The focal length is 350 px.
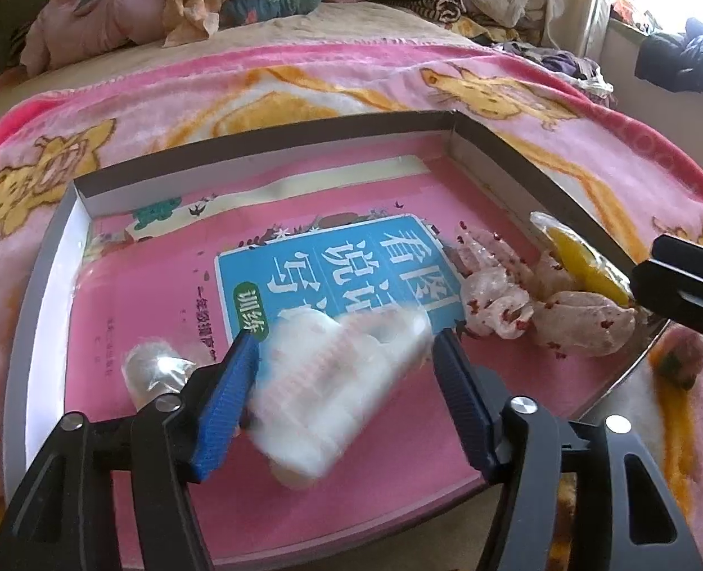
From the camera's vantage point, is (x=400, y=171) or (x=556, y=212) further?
(x=400, y=171)

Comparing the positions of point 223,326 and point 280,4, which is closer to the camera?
point 223,326

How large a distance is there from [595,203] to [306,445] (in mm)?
287

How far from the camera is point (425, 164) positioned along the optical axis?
25.2 cm

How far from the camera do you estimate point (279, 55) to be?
423 millimetres

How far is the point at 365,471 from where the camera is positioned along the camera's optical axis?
118 millimetres

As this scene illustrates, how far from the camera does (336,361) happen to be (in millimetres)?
97

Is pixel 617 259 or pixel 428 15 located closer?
pixel 617 259

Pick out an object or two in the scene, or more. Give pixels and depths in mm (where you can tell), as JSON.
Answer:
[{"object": "white cloud-shaped hair clip", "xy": [333, 389], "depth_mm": 91}, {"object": "shallow grey box", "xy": [41, 288]}, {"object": "bag", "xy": [581, 260], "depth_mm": 141}]

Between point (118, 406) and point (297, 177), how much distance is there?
0.181 meters

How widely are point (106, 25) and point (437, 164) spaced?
109.9cm

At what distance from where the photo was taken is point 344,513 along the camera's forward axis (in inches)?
4.23

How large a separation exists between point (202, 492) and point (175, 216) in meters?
0.166

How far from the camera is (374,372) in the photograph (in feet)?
0.321

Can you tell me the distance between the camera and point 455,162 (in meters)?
0.258

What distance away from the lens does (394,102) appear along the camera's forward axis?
0.340 meters

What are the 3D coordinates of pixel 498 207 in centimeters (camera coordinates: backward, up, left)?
(-22.5, 5.4, -10.5)

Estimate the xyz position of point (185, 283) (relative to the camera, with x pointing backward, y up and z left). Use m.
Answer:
(-0.168, 0.000, 0.087)
